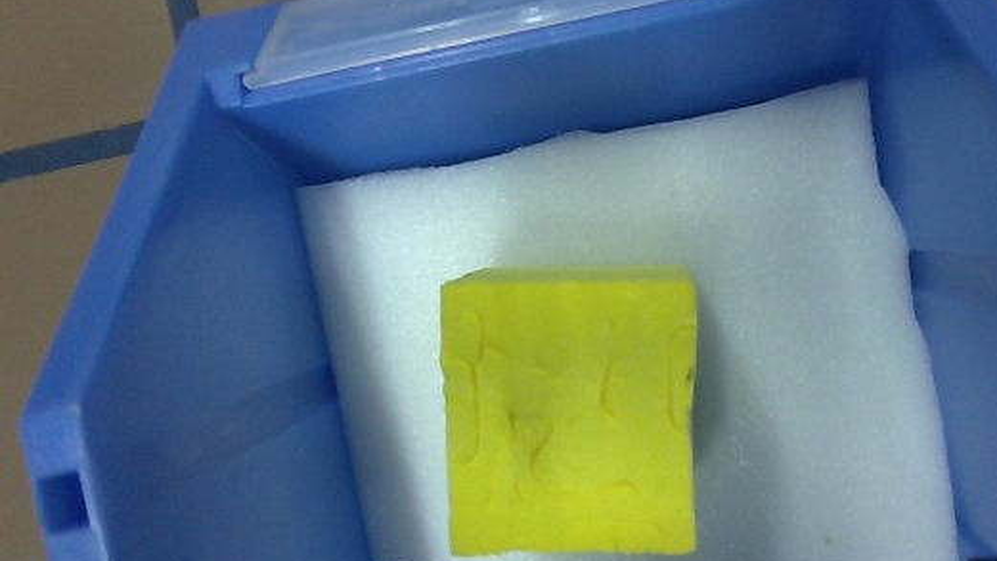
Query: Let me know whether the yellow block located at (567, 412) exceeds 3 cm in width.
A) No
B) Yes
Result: B) Yes
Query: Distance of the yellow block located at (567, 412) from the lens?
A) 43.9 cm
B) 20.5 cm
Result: B) 20.5 cm
